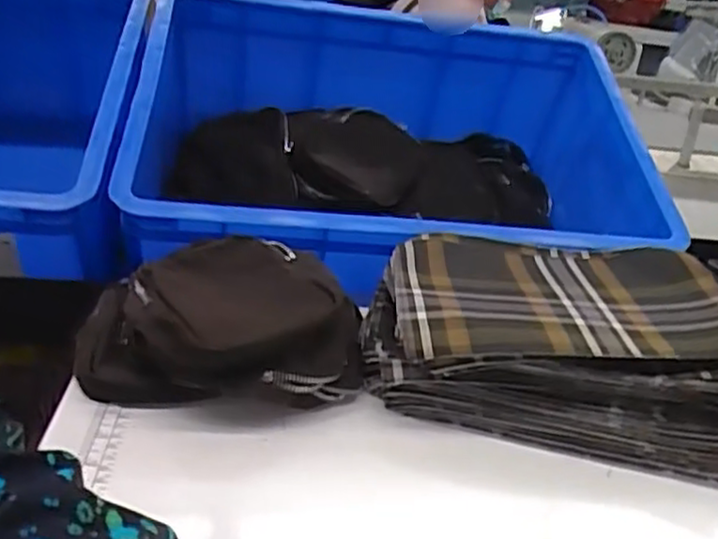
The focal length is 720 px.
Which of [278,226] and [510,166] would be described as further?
[510,166]

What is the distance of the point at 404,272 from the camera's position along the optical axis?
54.1cm

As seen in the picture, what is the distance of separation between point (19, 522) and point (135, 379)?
0.650ft

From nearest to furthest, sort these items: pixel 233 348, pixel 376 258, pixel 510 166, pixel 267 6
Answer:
1. pixel 233 348
2. pixel 376 258
3. pixel 267 6
4. pixel 510 166

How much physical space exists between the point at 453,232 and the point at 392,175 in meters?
0.173

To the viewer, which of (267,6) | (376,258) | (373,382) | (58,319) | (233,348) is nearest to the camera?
(233,348)

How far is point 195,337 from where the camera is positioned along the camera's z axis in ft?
1.458

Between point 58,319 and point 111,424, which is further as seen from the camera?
point 58,319

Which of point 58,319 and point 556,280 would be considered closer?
point 556,280

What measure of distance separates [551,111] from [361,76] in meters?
0.249

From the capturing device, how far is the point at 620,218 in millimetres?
842

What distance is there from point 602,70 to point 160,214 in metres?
0.574

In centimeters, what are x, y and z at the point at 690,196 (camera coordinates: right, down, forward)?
(48.7, -10.7, 104.1)

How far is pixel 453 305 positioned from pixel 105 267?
0.322 m

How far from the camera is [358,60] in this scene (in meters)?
0.859

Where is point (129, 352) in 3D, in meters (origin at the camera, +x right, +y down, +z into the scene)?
(-0.156, 0.056, 0.489)

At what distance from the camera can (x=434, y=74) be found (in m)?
0.881

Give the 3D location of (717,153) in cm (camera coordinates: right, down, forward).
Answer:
(56.3, -18.2, 111.2)

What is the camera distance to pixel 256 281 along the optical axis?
529mm

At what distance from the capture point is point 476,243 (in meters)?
0.597

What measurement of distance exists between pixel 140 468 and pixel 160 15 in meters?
0.480

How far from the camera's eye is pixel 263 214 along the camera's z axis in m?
0.605

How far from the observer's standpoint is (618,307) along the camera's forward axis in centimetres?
53.5
